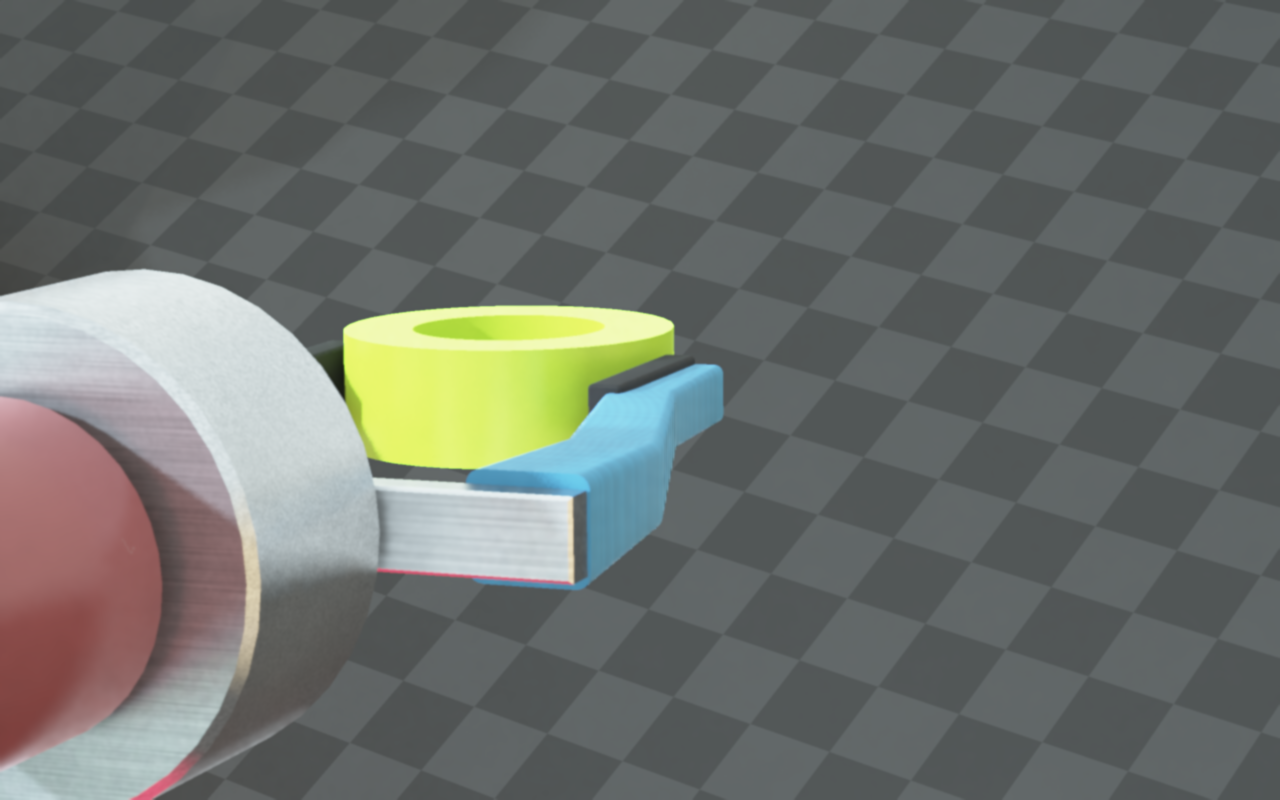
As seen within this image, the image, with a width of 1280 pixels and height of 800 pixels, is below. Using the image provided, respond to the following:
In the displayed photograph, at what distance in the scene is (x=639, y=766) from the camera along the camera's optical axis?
1.91 meters

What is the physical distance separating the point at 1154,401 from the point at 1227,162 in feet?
0.71

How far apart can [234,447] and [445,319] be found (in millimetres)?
169

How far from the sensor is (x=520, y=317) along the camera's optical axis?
1.974 ft

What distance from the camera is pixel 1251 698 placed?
6.097 feet

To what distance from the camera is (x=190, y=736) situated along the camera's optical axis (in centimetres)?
43.4

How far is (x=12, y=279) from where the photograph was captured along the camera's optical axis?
236.0 centimetres

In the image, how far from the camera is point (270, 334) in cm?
45.7

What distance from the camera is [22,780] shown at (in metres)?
0.44

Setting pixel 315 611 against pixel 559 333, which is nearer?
pixel 315 611

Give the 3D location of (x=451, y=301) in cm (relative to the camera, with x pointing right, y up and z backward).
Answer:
(-12.0, 6.3, -224.5)

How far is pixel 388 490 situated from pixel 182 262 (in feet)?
6.22

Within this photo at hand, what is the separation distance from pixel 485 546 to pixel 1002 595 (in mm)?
1513

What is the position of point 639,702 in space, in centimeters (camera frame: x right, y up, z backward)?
(0.0, -16.7, -194.9)

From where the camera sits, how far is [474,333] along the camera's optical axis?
23.65 inches

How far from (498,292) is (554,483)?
1.79 metres

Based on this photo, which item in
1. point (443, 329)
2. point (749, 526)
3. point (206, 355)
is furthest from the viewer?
point (749, 526)

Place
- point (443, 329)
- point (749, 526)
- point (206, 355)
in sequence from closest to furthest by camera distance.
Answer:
1. point (206, 355)
2. point (443, 329)
3. point (749, 526)

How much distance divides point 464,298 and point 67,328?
71.42 inches

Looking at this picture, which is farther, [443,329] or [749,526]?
[749,526]

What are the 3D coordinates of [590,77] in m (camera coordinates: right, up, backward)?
(-0.034, 0.218, -2.393)

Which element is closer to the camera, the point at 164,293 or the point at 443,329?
the point at 164,293

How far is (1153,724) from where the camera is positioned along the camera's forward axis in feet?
6.10
